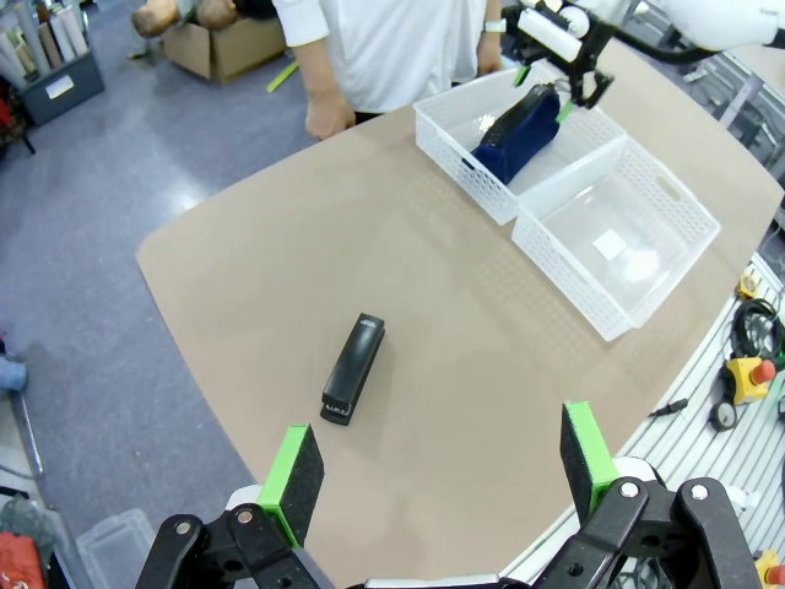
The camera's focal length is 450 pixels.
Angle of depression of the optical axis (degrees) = 62
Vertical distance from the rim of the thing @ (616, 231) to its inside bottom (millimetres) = 72
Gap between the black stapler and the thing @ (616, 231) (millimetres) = 216
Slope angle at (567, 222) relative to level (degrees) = 0
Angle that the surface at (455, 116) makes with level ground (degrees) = 81
